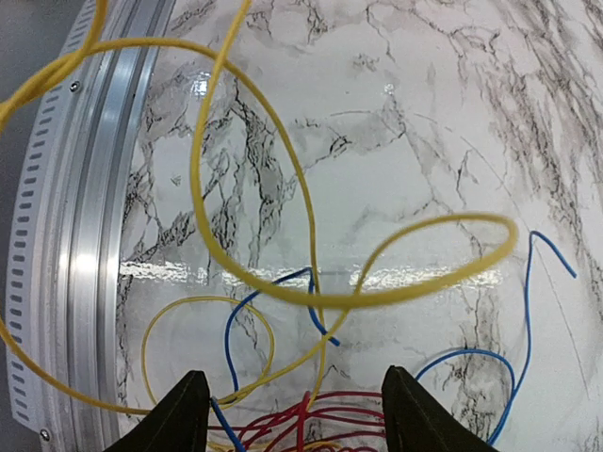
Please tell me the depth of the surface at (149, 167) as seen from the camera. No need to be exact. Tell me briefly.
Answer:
Depth: 184 millimeters.
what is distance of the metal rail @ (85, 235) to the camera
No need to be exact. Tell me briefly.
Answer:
Somewhere near 185 millimeters.
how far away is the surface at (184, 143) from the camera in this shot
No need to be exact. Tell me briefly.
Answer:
That's 184 millimeters.
